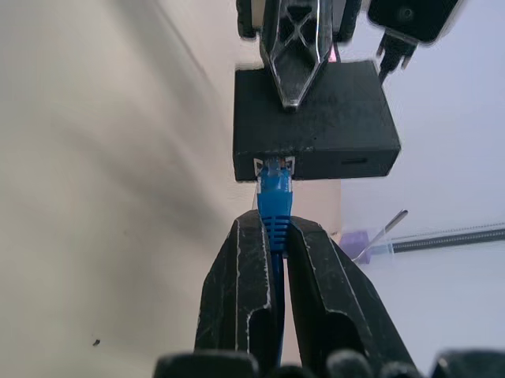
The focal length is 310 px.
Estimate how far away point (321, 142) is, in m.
0.11
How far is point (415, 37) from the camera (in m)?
0.17
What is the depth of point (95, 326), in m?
0.17
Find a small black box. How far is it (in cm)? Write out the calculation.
Pixel: (341, 135)
Endpoints: (233, 127), (391, 117)
Apparent span = √((391 − 233)² + (127 − 117)²) = 158 px
True span ≈ 5.7 cm
Depth = focal length × true span ÷ apparent span = 310 × 5.7 ÷ 158 = 11.2 cm
